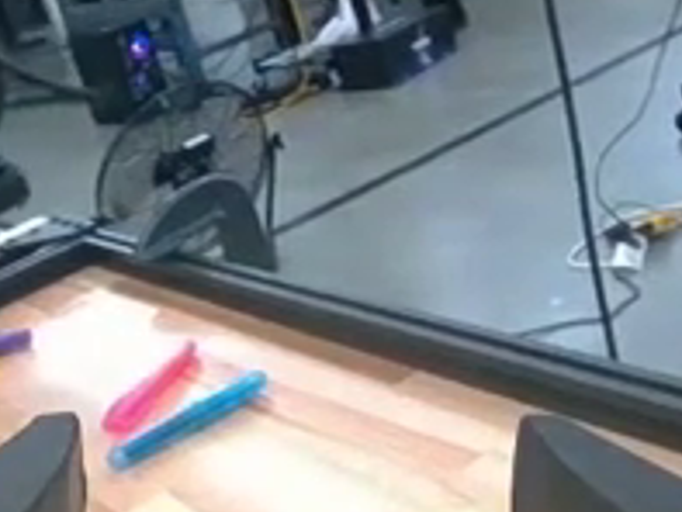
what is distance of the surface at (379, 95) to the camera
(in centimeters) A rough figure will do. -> 444
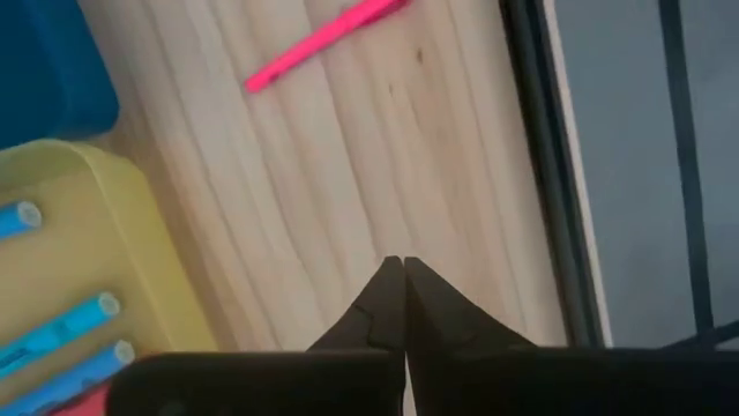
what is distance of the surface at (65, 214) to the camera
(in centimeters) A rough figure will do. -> 24
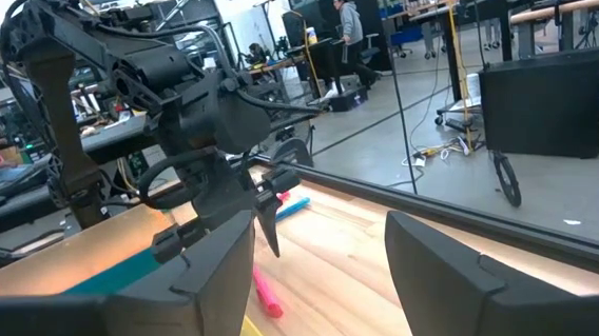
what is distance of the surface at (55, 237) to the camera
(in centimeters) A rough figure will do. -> 76
